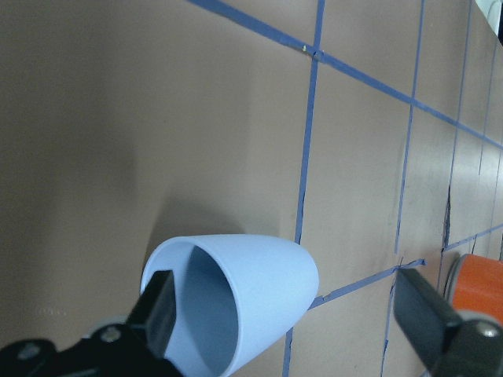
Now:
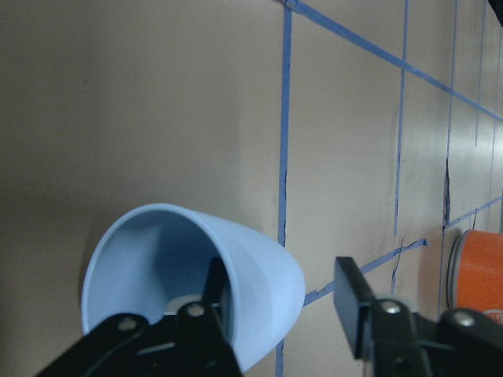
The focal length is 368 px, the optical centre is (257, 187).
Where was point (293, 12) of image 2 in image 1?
[319, 63]
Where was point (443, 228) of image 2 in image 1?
[442, 250]
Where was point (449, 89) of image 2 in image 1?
[455, 122]
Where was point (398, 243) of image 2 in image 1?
[397, 260]
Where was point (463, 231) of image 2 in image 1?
[461, 254]
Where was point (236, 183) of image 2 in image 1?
[264, 201]
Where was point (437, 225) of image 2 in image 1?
[436, 247]
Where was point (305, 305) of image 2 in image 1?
[311, 307]
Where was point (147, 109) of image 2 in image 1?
[204, 141]
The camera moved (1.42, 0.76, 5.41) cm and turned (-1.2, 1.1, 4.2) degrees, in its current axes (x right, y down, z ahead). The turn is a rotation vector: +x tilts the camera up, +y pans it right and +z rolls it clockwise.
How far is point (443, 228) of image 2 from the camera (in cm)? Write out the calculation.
Match in image 1: (442, 250)
Lens distortion: small
Corrected for the turn = (442, 250) rotated by (1.2, -1.1, -4.2) degrees = (436, 228)
Shift in x = 436 - 443 = -7 px, too small to triangulate
Estimated depth: about 64.9 cm
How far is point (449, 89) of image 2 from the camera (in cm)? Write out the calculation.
Match in image 1: (455, 122)
Lens distortion: small
Corrected for the turn = (455, 122) rotated by (1.2, -1.1, -4.2) degrees = (441, 101)
Shift in y = 101 - 89 = 12 px
Pixels from centre = 101 - 187 = -86 px
Depth = (focal length * move down - pixels from centre * move ahead) / shift = (368 * 0.76 - (-86) * 5.41) / 12 = (279.68 - (-465.26)) / 12 = 744.94 / 12 = 62.1 cm
